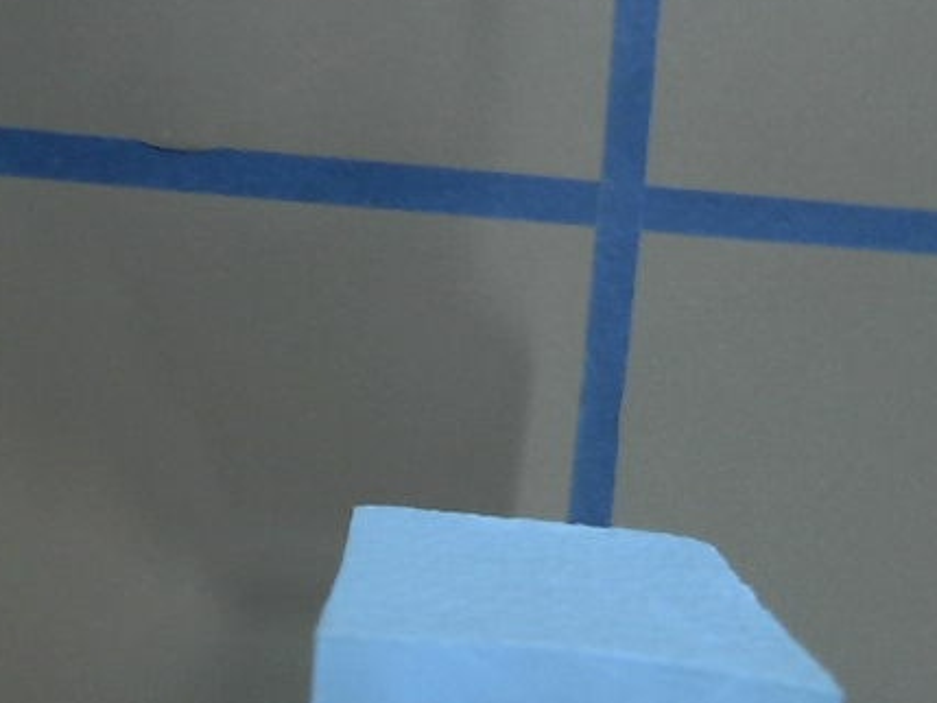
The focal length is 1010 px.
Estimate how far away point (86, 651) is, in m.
0.222
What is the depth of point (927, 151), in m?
0.226
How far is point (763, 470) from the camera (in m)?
0.230
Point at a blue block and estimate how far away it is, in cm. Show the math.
Pixel: (538, 688)
Opposite edges: (315, 683), (833, 683)
Apparent size = 833 - 315 = 518 px
Physical size: about 5.3 cm
Depth = focal length * physical size / apparent size = 1010 * 5.3 / 518 = 10.3 cm
